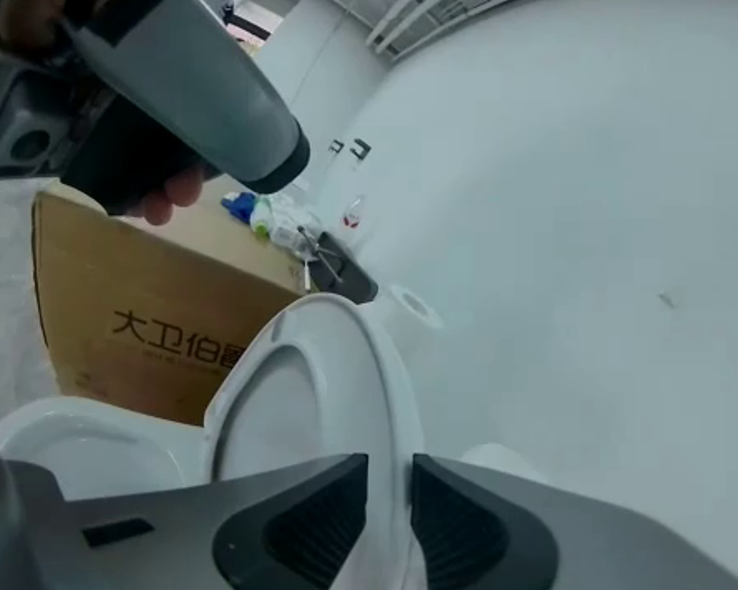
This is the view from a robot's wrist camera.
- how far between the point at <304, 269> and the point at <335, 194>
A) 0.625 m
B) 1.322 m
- B
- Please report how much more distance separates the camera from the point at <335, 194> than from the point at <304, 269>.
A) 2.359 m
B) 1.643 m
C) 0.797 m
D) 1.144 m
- D
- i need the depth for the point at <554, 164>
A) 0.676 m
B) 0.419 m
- B
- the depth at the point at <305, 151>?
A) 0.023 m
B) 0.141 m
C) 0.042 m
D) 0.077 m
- D
